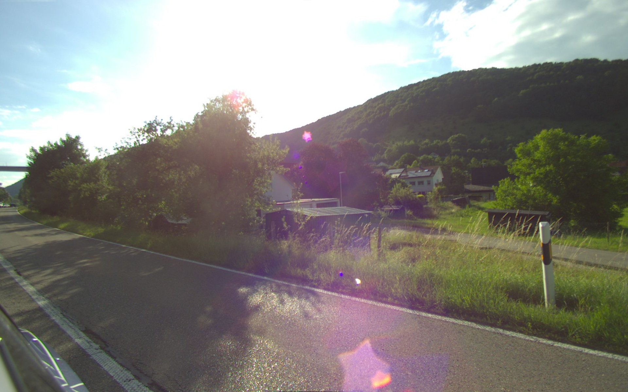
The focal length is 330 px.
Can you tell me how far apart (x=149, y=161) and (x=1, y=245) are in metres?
8.22

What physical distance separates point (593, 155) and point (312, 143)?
28.5 m

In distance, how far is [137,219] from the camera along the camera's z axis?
1689 cm

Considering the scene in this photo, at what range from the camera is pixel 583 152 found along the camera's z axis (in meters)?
29.4

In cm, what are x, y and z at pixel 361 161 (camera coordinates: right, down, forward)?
(646, -404, 4009)

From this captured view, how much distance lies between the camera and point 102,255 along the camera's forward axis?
344 inches

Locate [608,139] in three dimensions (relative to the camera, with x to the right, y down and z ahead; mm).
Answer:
(25458, -4589, 27778)

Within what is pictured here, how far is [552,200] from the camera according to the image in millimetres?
27333

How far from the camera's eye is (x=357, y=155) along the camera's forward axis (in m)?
40.9

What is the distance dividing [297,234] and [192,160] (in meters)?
4.68

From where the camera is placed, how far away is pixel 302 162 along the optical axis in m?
43.1

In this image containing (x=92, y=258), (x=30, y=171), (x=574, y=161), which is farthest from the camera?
(x=30, y=171)

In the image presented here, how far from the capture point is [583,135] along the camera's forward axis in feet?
96.2

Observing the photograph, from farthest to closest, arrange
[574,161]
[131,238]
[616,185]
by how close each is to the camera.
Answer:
[616,185] → [574,161] → [131,238]

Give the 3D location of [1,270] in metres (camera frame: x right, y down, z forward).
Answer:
(-6.64, 1.59, 7.04)

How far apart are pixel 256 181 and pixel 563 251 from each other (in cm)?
1256

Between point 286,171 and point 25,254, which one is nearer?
point 25,254

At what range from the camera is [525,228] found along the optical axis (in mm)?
20092

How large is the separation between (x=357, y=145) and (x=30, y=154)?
36.6m

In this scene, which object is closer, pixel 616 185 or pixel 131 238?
pixel 131 238

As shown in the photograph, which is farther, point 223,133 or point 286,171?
point 286,171

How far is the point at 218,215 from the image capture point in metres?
11.6

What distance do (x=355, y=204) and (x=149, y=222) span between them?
25.3m
